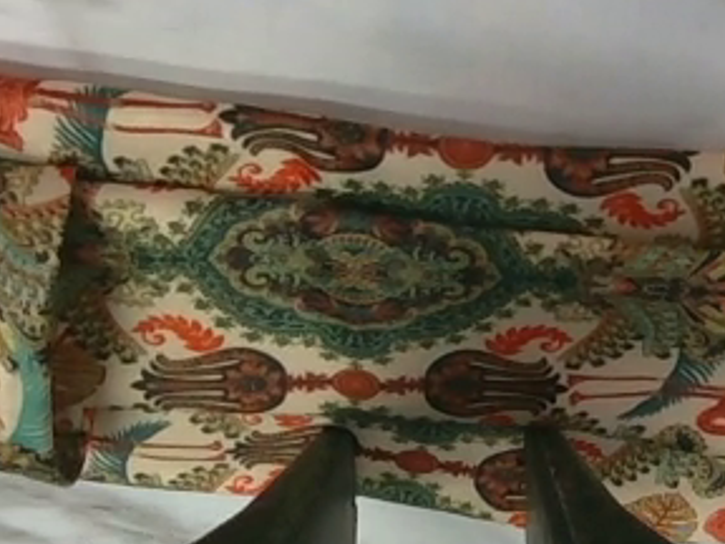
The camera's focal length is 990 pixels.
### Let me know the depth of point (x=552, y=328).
131 millimeters

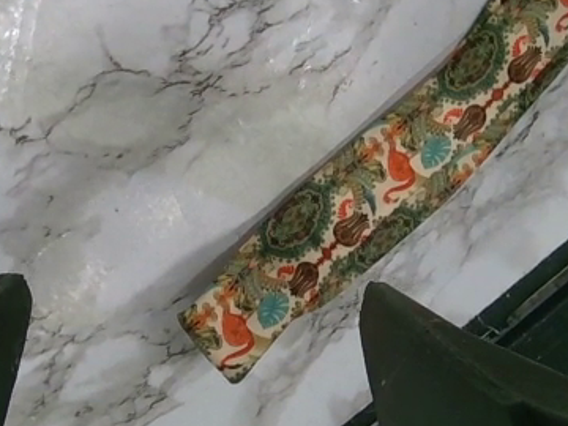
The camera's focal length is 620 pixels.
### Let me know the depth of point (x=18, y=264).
248 millimeters

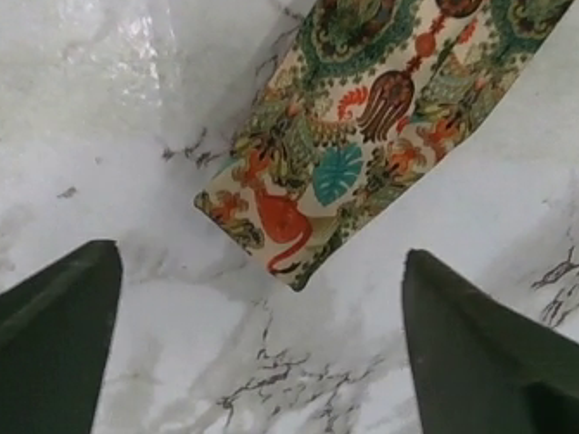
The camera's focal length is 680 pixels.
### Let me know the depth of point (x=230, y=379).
230 millimeters

